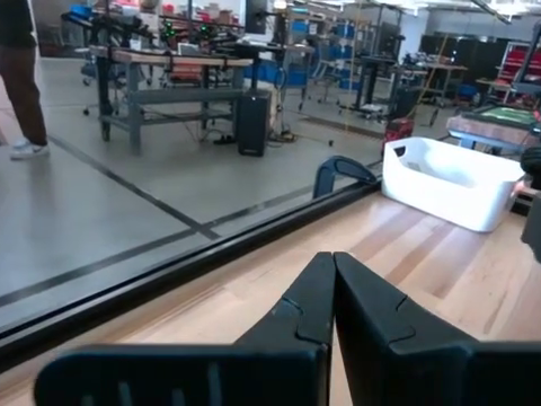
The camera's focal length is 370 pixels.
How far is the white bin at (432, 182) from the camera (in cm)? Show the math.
Physical size: about 18.6 cm
Opposite edges: (384, 166), (513, 201)
Size in pixels = sqrt((513 - 384)^2 + (201 - 166)^2) = 134 px
Distance = focal length * physical size / size in pixels = 370 * 18.6 / 134 = 51.4 cm
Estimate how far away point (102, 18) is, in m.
3.40
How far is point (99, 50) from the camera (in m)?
3.35
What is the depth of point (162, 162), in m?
3.27
